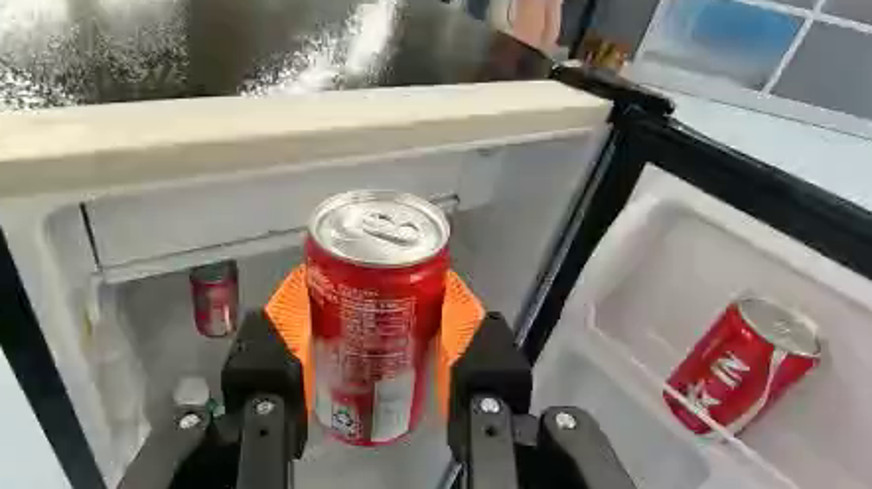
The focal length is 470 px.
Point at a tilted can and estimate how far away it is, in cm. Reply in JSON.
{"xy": [746, 365], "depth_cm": 30.9}
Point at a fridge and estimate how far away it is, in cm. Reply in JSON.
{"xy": [267, 139], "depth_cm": 26.5}
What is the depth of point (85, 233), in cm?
31.8
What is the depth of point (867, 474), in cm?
30.1
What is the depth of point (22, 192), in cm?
22.9
